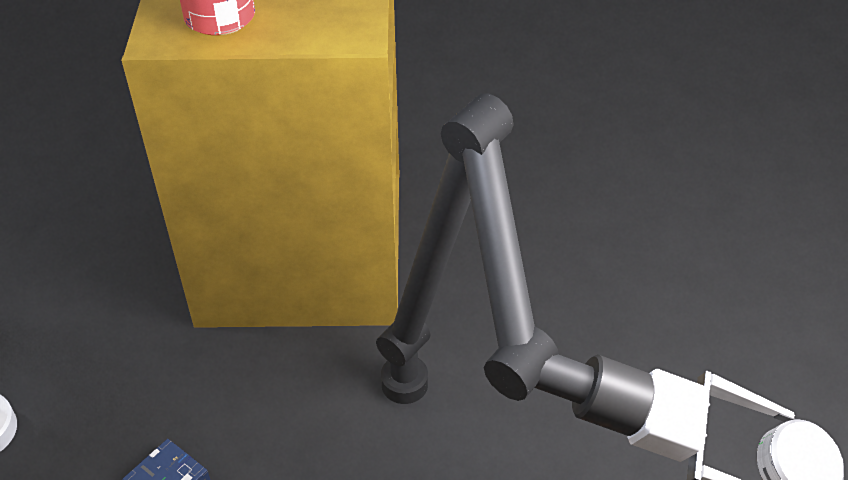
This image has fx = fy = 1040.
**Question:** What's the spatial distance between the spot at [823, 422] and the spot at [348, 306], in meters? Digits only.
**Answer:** 0.70

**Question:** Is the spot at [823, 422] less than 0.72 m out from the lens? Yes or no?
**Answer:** no

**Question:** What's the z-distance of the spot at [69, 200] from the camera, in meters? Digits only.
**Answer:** 1.79

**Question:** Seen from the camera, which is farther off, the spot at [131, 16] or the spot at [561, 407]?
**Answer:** spot at [131, 16]

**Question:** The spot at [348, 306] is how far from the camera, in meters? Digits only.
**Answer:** 1.56

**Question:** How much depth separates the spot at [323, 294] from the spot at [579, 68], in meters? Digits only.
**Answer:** 0.49

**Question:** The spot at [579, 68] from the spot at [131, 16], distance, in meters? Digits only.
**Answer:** 0.93

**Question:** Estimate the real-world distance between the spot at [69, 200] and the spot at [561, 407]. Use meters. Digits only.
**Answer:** 0.91

